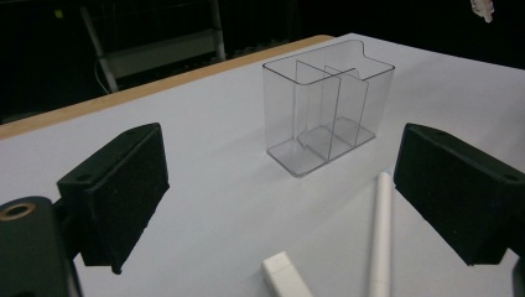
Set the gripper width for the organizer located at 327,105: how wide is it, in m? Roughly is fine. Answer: 0.13 m
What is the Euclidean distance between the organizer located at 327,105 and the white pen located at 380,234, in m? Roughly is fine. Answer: 0.12 m
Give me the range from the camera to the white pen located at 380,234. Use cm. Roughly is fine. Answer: 21 cm
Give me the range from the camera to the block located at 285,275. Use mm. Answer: 176 mm
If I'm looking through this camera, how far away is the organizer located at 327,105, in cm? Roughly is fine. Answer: 24 cm
